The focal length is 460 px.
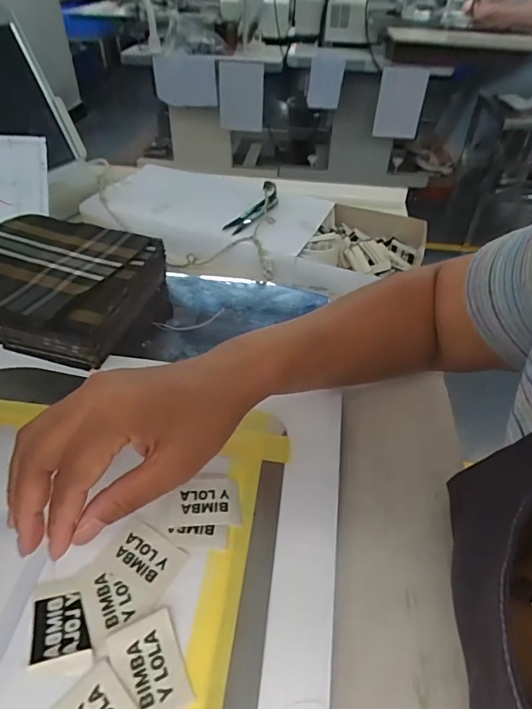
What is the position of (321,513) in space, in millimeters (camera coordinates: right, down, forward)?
(40, 114, 330)

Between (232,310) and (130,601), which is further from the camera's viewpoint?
(232,310)

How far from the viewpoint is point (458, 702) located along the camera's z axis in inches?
10.02

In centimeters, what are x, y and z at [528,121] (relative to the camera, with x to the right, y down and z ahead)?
(126.3, -112.0, 221.7)

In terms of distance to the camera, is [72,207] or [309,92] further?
[309,92]

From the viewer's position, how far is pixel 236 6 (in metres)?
2.21

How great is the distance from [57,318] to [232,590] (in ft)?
0.83

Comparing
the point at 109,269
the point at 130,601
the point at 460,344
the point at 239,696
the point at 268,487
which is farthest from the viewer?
the point at 109,269

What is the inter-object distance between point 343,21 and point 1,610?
7.661ft

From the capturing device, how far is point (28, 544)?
240mm

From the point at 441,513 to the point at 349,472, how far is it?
0.07 m

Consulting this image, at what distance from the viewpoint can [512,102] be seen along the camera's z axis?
2198mm

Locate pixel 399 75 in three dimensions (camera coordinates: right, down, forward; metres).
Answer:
(0.642, -1.347, 2.219)

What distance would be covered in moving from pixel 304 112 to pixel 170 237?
228.7 centimetres

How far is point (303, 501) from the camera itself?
1.096ft

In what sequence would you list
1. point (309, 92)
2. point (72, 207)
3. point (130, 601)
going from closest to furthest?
point (130, 601)
point (72, 207)
point (309, 92)

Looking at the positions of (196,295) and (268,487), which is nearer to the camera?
(268,487)

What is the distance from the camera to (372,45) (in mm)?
2284

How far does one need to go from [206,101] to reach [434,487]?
2.29 meters

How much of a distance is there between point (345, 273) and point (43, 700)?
1.413ft

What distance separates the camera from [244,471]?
13.29 inches

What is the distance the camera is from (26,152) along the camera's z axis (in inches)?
20.83

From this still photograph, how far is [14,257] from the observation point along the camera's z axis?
0.45m
